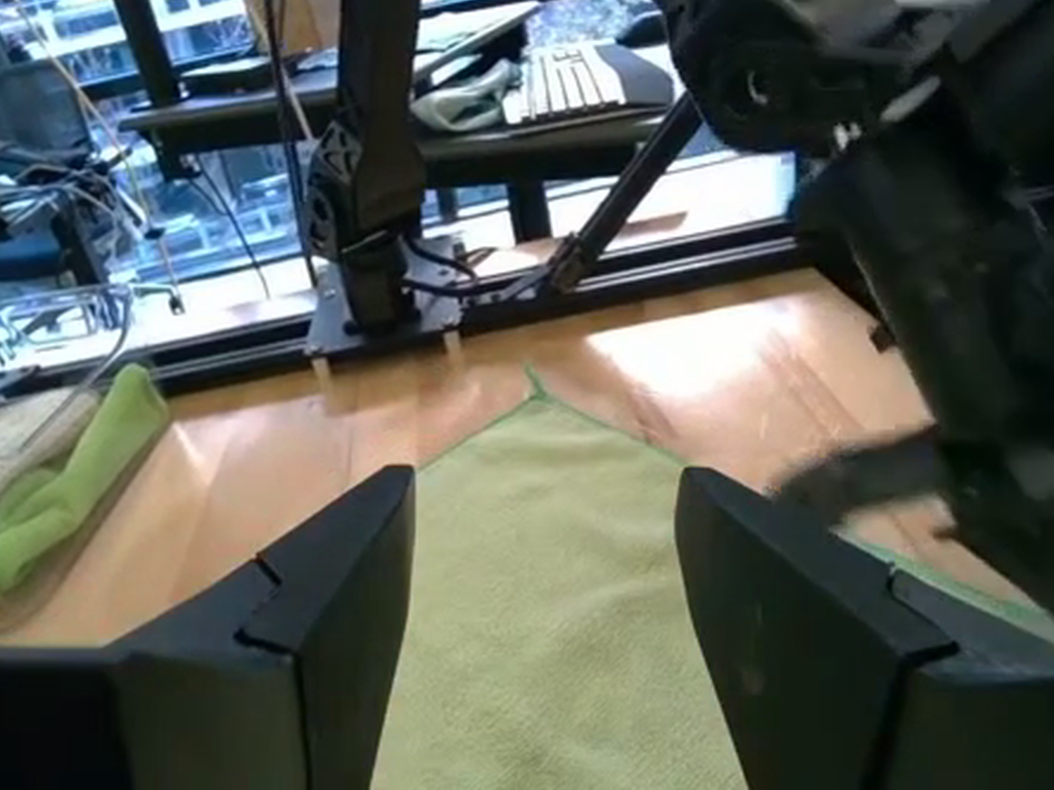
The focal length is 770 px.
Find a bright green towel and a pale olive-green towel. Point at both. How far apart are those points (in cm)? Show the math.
Bright green towel: pixel (41, 508), depth ≈ 45.7 cm
Pale olive-green towel: pixel (554, 693), depth ≈ 32.7 cm
Gap across the image ≈ 30.0 cm
Depth gap = 45.7 − 32.7 = 13.0 cm
Straight-line distance = √(gap across the image² + depth gap²) = √(30.0² + 13.0²) = 32.7 cm
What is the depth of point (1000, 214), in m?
0.249
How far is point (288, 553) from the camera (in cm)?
7.6
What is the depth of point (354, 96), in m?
0.507
